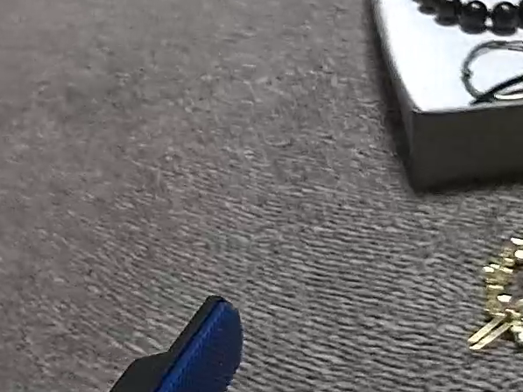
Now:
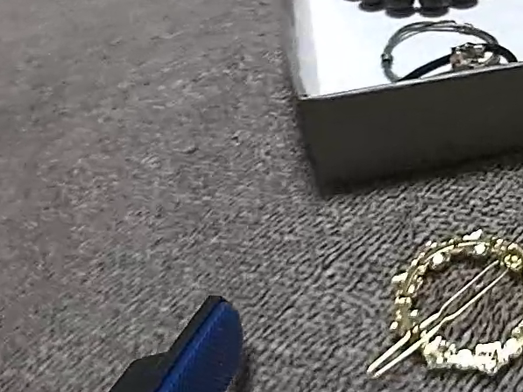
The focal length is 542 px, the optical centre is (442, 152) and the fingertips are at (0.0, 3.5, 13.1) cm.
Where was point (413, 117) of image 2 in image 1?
[501, 132]
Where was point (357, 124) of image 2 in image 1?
[456, 136]
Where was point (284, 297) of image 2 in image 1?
[390, 280]
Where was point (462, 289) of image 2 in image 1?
out of view
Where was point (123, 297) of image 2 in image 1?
[232, 277]
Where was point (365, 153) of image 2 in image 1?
[458, 160]
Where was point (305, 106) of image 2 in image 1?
[417, 117]
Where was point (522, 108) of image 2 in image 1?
out of view
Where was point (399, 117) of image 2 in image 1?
[489, 132]
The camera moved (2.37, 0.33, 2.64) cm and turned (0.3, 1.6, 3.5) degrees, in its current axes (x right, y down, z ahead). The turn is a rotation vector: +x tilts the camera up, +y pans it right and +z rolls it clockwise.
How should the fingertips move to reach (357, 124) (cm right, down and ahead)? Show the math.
Same point in image 1: (456, 136)
Lens distortion: small
With the camera's turn undone = (456, 136) rotated by (-0.3, -1.6, -3.5) degrees = (440, 138)
Shift in x = 440 − 357 = 83 px
Pixels from centre = 440 − 442 = -2 px
Depth = (focal length × move right − pixels from centre × move ahead) ÷ shift = (542 × 2.37 − (-2) × 2.64) ÷ 83 = (1284.54 − (-5.28)) ÷ 83 = 1289.82 ÷ 83 = 15.5 cm
Right of the camera = (x − centre x) × depth ÷ focal length = (357 − 442) × 15.5 ÷ 542 = -2.4 cm
Down from the camera = (y − centre y) × depth ÷ focal length = (124 − 152) × 15.5 ÷ 542 = -0.8 cm
Offset = (right, down, depth) − fingertips = (-2.4, -0.8, 15.5) − (0.0, 3.5, 13.1) = (-2.4, -4.3, 2.4) cm
Would closing now pinch that exact spot? no
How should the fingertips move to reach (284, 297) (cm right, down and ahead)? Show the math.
Same point in image 1: (390, 280)
Lens distortion: large, but it mostly cancels out here
With the camera's turn undone = (390, 280) rotated by (-0.3, -1.6, -3.5) degrees = (383, 287)
Shift in x = 383 − 284 = 99 px
Pixels from centre = 383 − 442 = -59 px
Depth = (focal length × move right − pixels from centre × move ahead) ÷ shift = (542 × 2.37 − (-59) × 2.64) ÷ 99 = (1284.54 − (-155.76)) ÷ 99 = 1440.3 ÷ 99 = 14.5 cm
Right of the camera ≈ -4.5 cm
Down from the camera ≈ 4.1 cm
Offset = (right, down, depth) − fingertips = (-4.5, 4.1, 14.5) − (0.0, 3.5, 13.1) = (-4.5, 0.6, 1.4) cm
Would closing now pinch that exact spot? maybe
